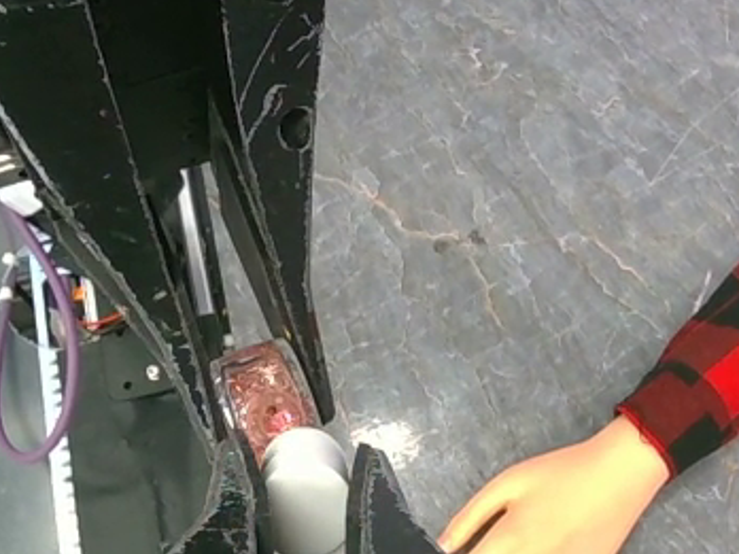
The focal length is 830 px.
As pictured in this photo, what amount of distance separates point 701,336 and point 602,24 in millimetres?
280

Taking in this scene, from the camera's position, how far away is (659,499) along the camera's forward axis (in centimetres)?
52.0

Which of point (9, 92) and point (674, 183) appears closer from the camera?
point (9, 92)

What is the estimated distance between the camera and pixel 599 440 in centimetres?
50.2

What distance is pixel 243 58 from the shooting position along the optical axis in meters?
0.16

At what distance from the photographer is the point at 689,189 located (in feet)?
2.00

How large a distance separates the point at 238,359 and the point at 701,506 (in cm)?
42.1

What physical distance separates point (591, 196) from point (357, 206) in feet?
0.55

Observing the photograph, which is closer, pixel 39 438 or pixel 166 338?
pixel 166 338

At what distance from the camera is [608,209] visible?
0.60m

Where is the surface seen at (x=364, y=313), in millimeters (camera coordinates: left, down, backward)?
(4, 26, -583)

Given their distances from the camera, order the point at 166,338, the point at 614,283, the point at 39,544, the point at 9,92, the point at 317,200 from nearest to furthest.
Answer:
the point at 9,92 < the point at 166,338 < the point at 39,544 < the point at 614,283 < the point at 317,200

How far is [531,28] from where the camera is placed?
2.213ft

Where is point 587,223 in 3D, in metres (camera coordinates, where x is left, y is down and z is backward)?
(-0.154, -0.037, -0.602)

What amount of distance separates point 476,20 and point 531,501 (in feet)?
1.27

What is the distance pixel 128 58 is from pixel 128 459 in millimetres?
424

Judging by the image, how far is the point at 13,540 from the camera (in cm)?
52.6

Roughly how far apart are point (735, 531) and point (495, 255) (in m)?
0.24

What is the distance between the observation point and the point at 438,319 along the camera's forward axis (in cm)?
57.8

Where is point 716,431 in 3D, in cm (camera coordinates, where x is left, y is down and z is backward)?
(-20.7, 9.3, -49.8)

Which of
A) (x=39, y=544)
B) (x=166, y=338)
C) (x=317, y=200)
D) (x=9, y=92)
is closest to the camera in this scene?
(x=9, y=92)

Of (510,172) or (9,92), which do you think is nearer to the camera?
(9,92)

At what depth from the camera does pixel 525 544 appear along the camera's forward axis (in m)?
0.48
